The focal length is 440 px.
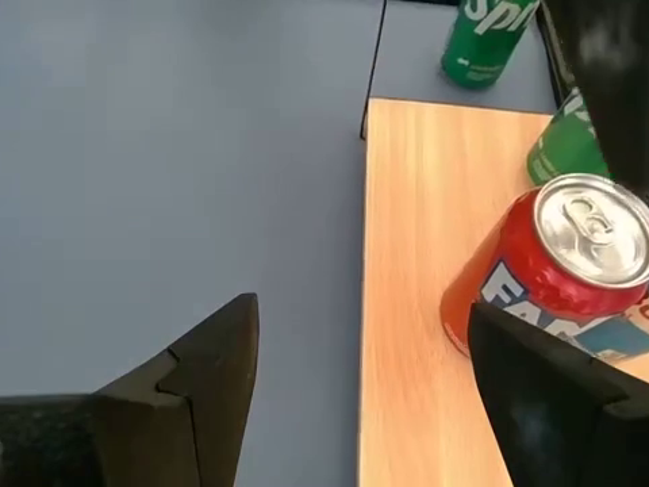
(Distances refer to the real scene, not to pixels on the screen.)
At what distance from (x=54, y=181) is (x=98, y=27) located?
199 mm

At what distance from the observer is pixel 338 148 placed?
404 mm

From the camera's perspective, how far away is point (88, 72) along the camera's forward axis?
1.417 ft

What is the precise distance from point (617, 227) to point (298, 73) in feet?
1.130

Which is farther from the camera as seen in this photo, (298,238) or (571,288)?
(298,238)

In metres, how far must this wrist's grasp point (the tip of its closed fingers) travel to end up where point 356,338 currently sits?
0.219

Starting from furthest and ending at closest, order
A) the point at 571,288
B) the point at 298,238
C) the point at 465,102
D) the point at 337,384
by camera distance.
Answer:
the point at 465,102 → the point at 298,238 → the point at 337,384 → the point at 571,288

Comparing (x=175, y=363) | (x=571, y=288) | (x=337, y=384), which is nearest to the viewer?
(x=175, y=363)

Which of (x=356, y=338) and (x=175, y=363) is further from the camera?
(x=356, y=338)

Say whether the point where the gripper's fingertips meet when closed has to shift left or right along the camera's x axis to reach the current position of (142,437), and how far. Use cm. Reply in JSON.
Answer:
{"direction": "left", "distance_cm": 3.2}

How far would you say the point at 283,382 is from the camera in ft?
0.996

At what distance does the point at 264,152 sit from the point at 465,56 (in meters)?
0.210

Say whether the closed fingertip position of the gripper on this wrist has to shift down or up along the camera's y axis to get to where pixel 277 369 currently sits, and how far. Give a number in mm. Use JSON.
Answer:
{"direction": "down", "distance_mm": 69}

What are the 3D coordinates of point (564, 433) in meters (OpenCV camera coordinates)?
(0.038, 0.030, 0.069)

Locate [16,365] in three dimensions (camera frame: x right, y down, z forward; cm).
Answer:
(-20.8, 8.3, 29.7)

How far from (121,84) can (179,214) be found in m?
0.164

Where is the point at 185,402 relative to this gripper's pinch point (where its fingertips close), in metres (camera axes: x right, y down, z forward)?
(-0.031, 0.002, -0.049)

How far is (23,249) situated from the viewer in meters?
0.340

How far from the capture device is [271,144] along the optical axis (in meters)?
0.402

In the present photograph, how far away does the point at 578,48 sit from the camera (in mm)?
119

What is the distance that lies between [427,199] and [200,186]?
0.621 feet

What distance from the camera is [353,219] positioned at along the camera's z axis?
0.370m

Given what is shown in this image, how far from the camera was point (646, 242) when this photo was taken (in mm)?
181

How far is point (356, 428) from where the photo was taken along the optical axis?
29.1cm

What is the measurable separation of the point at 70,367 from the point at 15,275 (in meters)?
0.090

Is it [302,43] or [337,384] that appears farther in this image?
[302,43]

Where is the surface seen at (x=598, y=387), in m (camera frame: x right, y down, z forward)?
(0.041, 0.022, 0.065)
